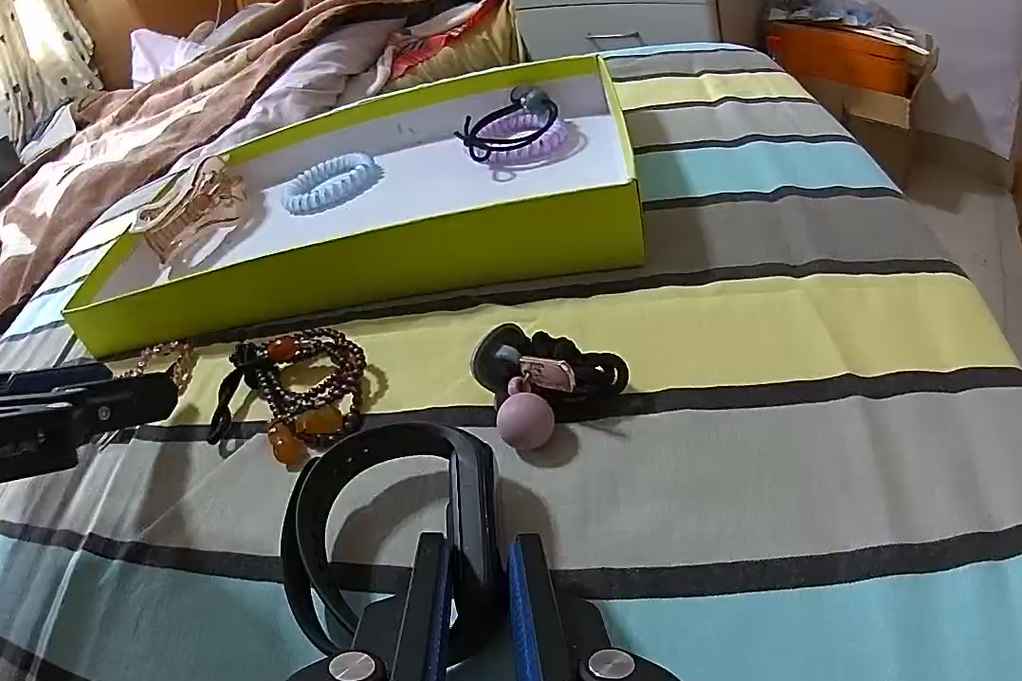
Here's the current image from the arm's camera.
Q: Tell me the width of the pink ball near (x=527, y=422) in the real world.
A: 1.5 cm
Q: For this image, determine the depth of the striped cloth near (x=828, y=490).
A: 12.3 cm
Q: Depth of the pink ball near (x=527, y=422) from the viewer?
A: 15.0 cm
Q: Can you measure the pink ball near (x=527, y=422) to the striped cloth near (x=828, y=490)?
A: 7.9 cm
